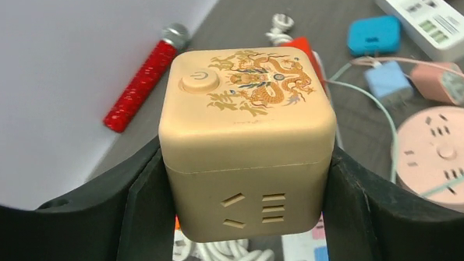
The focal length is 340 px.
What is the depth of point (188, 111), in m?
0.10
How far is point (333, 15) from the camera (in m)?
0.53
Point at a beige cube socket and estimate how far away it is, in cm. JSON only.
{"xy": [247, 128], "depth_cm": 10.0}
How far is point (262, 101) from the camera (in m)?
0.11
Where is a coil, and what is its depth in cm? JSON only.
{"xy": [232, 257], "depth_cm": 35.5}
